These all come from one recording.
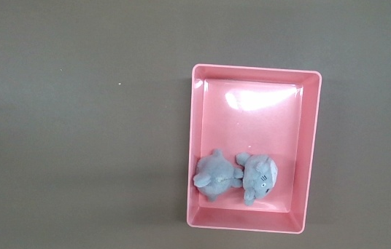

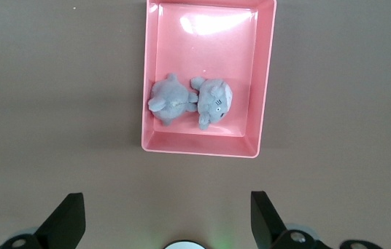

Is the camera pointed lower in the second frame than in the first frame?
yes
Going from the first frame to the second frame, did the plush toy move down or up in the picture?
up
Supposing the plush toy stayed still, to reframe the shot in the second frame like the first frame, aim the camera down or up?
up
